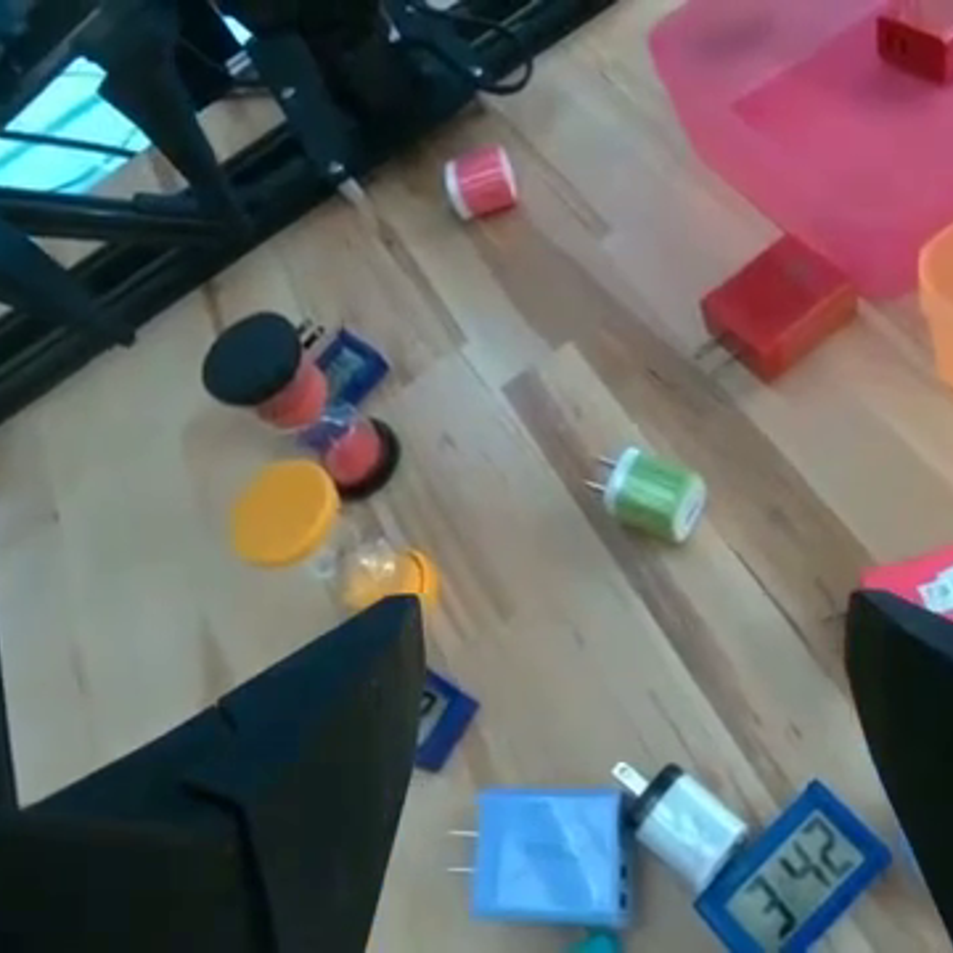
To bring the red plug block located at (784,300) horizontally closer to the pink block located at (933,581), is moving it leftward in the image the wrong way?
Yes.

Pushing the red plug block located at (784,300) rightward: does that bring it nearer the image centre?
No.

If you were aiming the camera, would you swing it right or left to put the pink block located at (933,581) dead centre?
Right.

If the pink tray located at (861,149) were shoved to the left across the picture, would it head toward the edge or the middle?
The middle.

